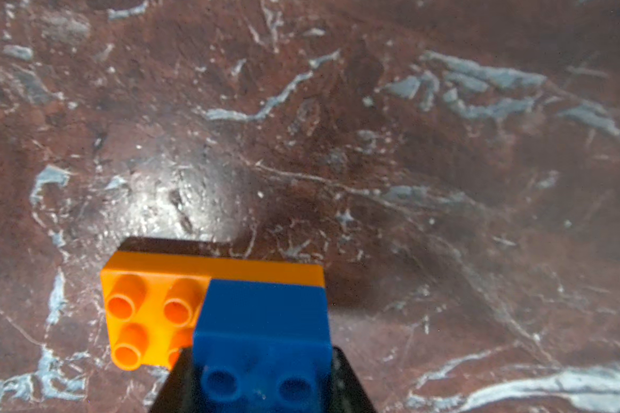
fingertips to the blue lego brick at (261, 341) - 1.8cm.
